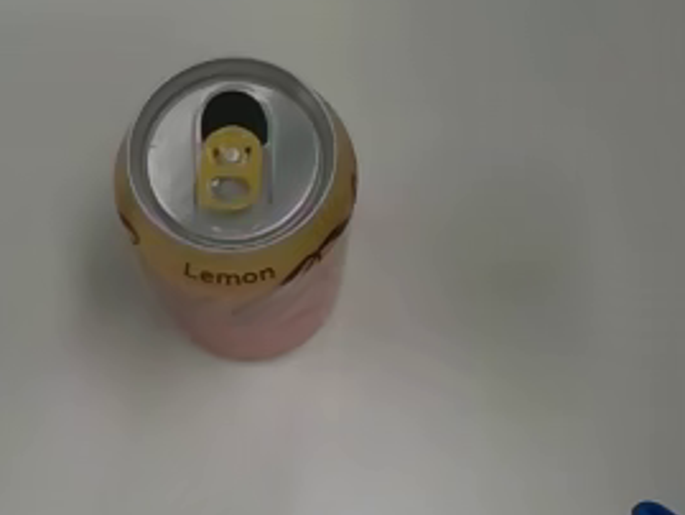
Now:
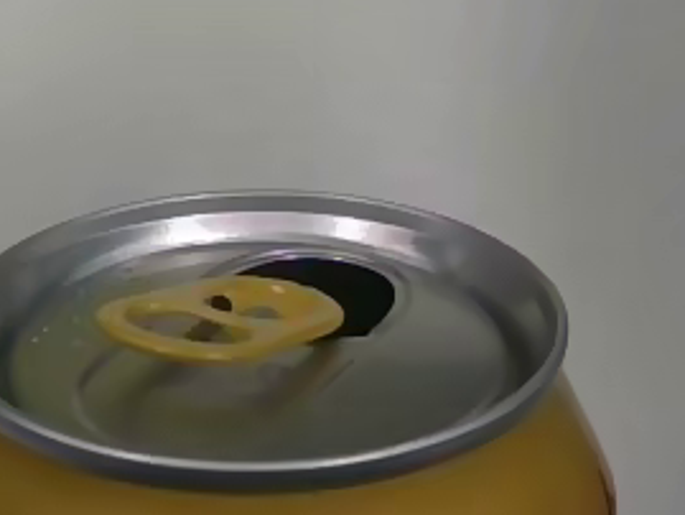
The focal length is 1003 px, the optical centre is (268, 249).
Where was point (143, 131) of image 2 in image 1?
out of view
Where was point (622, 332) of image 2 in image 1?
[504, 91]
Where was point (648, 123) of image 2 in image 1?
out of view
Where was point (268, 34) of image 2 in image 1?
out of view
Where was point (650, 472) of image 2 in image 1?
[551, 217]
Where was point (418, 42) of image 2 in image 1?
out of view
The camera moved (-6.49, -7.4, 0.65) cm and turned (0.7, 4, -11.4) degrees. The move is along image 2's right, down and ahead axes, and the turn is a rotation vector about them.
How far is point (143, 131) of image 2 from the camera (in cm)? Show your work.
Match in image 1: out of view, so can't triangulate
Depth ≈ 40.4 cm
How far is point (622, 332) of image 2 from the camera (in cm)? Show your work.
Match in image 1: (504, 91)
Lens distortion: small
Corrected for the turn = (504, 91) rotated by (-0.7, -4, 11.4) degrees = (456, 148)
Shift in y = 148 - 332 = -184 px
Pixels from centre = 148 - 249 = -101 px
Depth = (focal length * move down - pixels from centre * move ahead) / shift = (1003 * (-7.4) - (-101) * 0.65) / (-184) = (-7422.2 - (-65.65)) / (-184) = -7356.55 / (-184) = 40.0 cm
